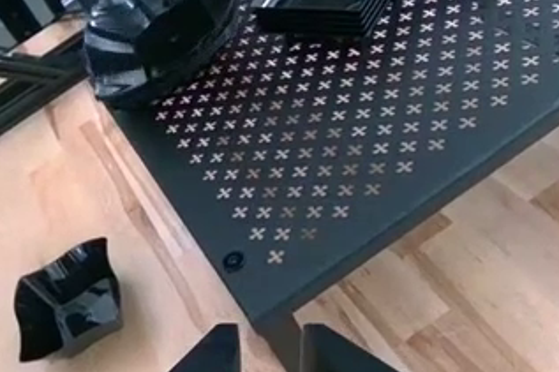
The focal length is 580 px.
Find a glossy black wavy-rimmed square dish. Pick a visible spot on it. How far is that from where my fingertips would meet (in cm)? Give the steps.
Where the fingertips would meet: pixel (278, 346), depth ≈ 10.9 cm
Glossy black wavy-rimmed square dish: pixel (67, 293), depth ≈ 44.9 cm
Ahead = object depth - fingertip depth = 44.9 - 10.9 = 34.0 cm
Right of the fingertips ≈ -13.1 cm
Down from the fingertips ≈ 1.7 cm
Total distance = √(ahead² + right² + down²) = √(34.0² + (-13.1)² + 1.7²) = 36.5 cm
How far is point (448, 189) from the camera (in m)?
0.221
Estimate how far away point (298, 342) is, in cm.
24.4
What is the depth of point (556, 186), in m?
0.372
